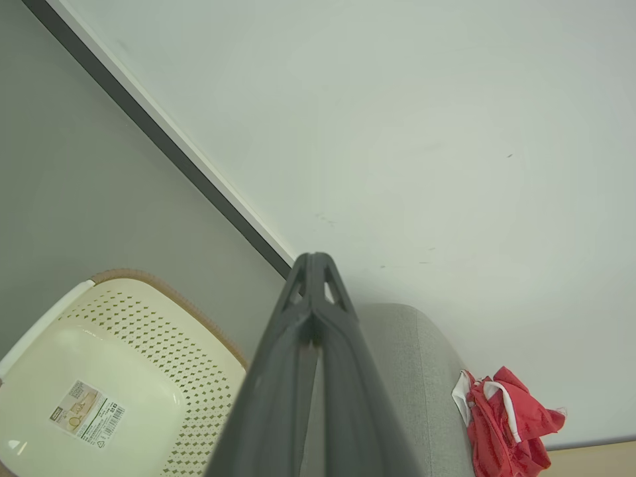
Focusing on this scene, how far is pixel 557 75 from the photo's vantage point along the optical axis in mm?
510

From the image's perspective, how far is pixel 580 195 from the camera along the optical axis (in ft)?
2.04

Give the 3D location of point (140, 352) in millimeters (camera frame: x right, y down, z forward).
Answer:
(-268, 172, 464)

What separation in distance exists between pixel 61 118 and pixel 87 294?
0.35m

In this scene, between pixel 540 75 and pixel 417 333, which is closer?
pixel 540 75

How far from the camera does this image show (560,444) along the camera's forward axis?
49.56 inches

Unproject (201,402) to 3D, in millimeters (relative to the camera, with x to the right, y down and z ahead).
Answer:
(-185, 260, 486)

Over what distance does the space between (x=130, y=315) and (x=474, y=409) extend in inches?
23.86

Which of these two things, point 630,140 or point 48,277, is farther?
point 630,140

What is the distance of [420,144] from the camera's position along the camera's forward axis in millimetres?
602

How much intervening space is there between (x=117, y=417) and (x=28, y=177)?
14.50 inches

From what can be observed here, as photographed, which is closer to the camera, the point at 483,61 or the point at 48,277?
the point at 48,277

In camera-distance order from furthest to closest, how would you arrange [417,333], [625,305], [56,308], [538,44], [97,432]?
1. [625,305]
2. [417,333]
3. [538,44]
4. [97,432]
5. [56,308]

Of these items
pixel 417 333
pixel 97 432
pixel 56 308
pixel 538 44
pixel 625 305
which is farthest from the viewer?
pixel 625 305

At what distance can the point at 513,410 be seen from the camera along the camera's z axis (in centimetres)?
53.9

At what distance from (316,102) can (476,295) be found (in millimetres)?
609

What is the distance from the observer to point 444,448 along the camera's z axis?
48.8 centimetres

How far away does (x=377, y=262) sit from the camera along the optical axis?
0.79 m

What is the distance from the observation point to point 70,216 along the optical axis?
18.60 inches

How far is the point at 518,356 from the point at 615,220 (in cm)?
49.4

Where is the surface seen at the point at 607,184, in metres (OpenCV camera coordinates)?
(0.548, -0.103, 0.603)

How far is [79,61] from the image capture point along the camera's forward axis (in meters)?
0.57

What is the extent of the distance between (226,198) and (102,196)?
0.802 feet
